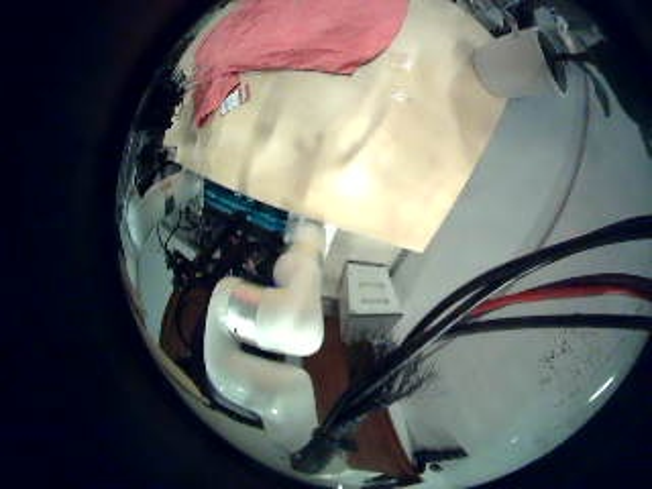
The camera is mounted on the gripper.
Input: i need the depth for the point at (298,324)
Output: The point at (298,324) sits about 5.6 inches away.
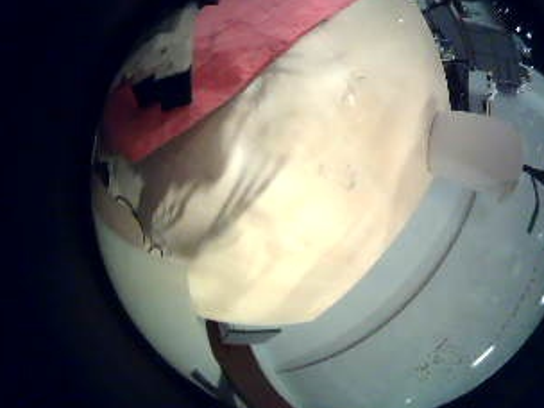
Input: i need the depth for the point at (339,88)
Output: The point at (339,88) sits about 3.3 inches away.
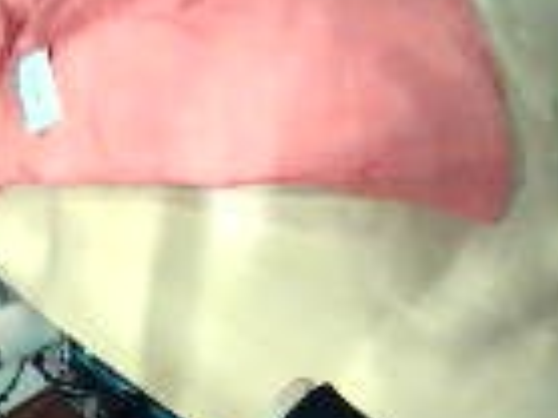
Input: i need the depth for the point at (178,367)
Output: The point at (178,367) sits about 10.1 inches away.
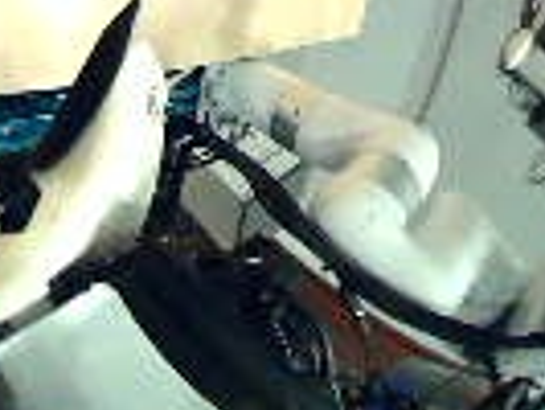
Input: i need the depth for the point at (47,26)
Output: The point at (47,26) sits about 7.5 inches away.
